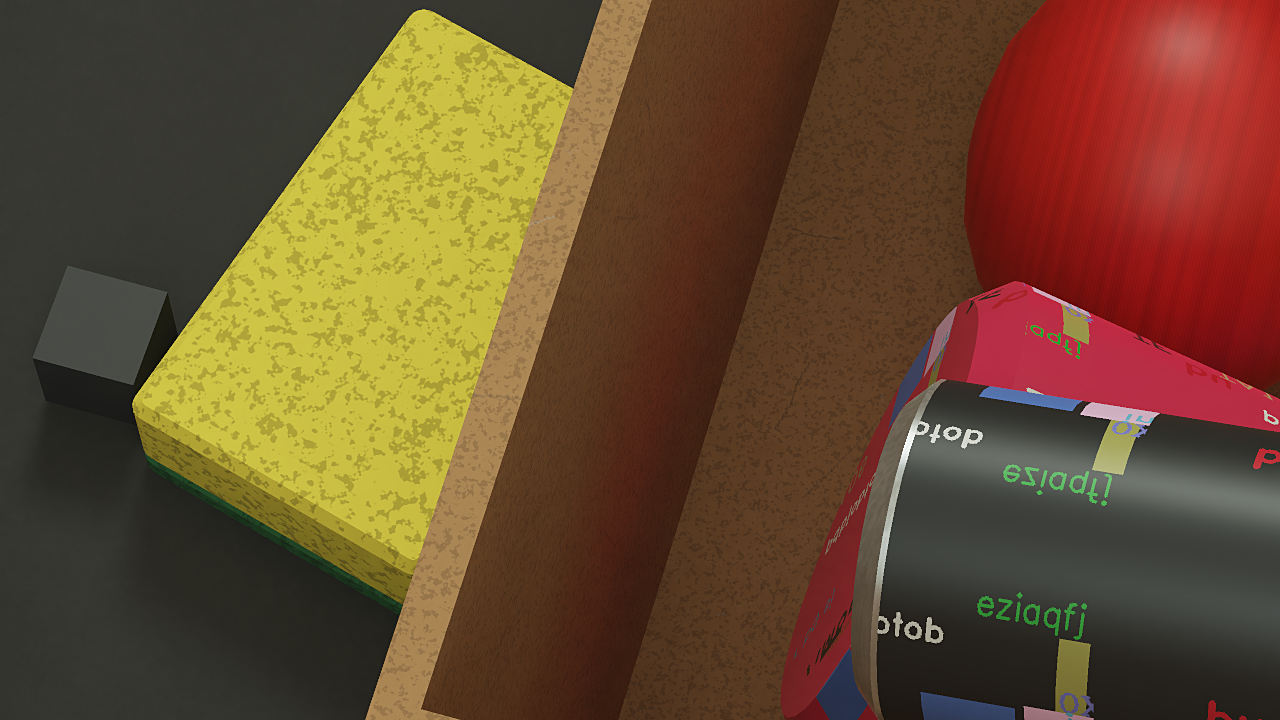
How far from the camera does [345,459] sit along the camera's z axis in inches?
34.80

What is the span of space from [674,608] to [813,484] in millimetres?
35

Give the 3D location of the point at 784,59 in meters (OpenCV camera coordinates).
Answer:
(0.026, -0.054, 0.884)

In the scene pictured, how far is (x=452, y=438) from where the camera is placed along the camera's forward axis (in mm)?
885

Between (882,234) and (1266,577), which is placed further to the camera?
(882,234)

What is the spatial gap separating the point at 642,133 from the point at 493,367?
6.3 centimetres

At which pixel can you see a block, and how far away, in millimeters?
[102, 343], 903 millimeters

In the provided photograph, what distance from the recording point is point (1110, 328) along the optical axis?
0.801 m

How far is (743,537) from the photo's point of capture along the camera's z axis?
35.58 inches

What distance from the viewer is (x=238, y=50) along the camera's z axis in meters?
0.950

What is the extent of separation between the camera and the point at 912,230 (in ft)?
3.047

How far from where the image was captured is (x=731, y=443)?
35.88 inches

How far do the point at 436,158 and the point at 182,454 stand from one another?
0.238 ft

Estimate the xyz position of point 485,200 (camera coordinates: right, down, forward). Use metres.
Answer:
(-0.028, -0.029, 0.905)

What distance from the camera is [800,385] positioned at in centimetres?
91.6

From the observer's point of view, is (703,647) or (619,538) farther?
(703,647)

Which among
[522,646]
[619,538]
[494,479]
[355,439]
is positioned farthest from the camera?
[355,439]

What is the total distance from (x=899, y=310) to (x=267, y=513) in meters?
0.125
